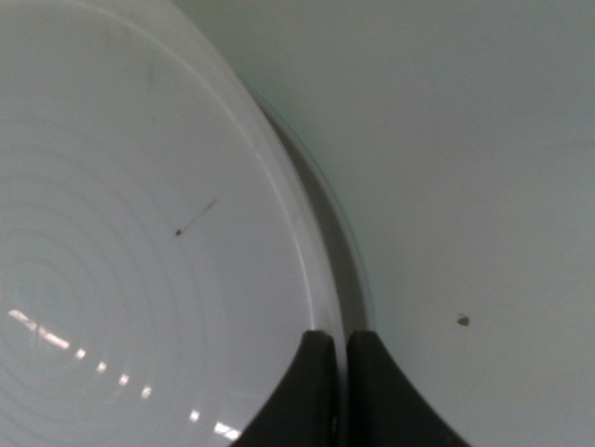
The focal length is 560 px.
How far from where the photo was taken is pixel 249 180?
0.140 m

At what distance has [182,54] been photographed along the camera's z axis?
0.165m

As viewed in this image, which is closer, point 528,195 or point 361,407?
point 361,407

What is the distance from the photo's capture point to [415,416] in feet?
0.271

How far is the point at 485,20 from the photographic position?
0.467ft

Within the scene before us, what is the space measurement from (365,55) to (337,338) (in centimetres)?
8.1

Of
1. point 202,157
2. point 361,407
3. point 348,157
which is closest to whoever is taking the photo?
point 361,407

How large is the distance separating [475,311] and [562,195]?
3.9cm

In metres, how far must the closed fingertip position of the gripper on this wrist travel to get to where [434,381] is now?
0.058

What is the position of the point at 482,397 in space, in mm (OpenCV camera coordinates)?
(54, 50, 162)

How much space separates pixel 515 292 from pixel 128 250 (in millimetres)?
106

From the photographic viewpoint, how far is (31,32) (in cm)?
14.6

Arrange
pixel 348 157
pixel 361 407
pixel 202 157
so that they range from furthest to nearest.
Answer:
pixel 348 157, pixel 202 157, pixel 361 407

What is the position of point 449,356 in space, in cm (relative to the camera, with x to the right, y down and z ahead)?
(4.4, 3.9, 16.3)

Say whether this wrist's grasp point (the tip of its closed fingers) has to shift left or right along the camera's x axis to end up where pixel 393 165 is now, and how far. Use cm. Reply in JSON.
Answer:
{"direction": "right", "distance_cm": 1.8}

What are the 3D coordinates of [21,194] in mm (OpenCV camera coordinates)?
(-75, -8, 155)

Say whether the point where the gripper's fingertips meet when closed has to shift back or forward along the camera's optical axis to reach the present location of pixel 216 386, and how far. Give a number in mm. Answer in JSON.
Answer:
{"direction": "forward", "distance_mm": 32}

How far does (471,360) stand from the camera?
0.529 ft

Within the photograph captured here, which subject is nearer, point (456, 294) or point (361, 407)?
point (361, 407)

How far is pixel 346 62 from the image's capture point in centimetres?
15.7

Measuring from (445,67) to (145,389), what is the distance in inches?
4.70

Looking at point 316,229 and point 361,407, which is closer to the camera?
point 361,407

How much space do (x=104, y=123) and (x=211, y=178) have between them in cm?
3.1

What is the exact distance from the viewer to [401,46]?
0.153m

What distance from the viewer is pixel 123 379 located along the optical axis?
6.17 inches

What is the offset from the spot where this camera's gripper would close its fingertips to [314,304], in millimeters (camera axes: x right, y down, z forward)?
(-4, -9, 34)

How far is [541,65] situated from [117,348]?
135 millimetres
